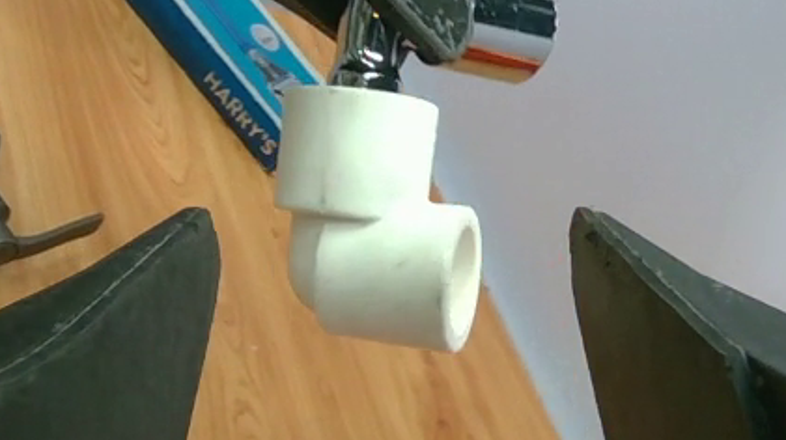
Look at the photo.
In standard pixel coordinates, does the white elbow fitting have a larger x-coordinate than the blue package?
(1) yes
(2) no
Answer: (1)
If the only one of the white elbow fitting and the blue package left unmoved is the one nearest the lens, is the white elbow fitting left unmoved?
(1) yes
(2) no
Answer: (1)
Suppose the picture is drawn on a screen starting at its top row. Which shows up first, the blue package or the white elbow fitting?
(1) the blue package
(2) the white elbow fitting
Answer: (1)
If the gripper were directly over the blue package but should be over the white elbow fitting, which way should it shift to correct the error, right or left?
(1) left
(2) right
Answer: (2)
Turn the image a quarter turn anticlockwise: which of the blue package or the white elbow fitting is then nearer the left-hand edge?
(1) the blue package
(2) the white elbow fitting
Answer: (1)
